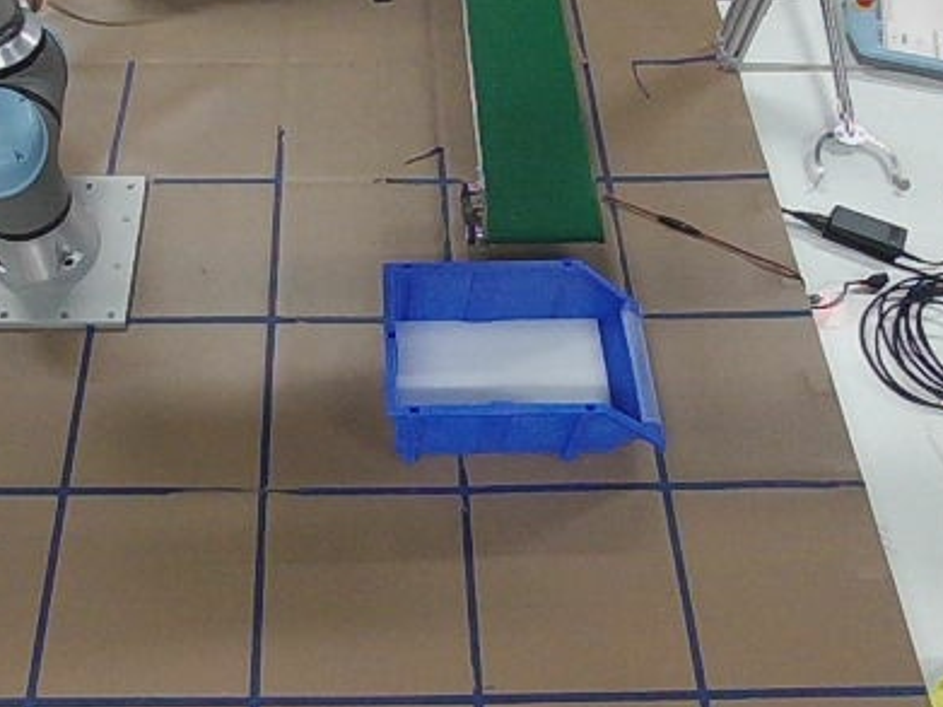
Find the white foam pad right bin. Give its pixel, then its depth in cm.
(435, 360), 111.3 cm
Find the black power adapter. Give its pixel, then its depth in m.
(852, 228), 1.323 m
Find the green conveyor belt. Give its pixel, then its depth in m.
(536, 174), 1.211 m
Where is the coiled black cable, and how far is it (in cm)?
(891, 326), 124.8 cm
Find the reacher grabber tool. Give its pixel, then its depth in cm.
(847, 131), 142.5 cm
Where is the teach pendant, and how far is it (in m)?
(910, 13), 1.530 m
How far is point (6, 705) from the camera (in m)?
0.945
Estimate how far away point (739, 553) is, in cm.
101.8
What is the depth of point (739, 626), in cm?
97.8
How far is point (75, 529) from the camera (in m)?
1.042
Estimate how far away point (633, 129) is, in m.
1.343
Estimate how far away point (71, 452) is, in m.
1.090
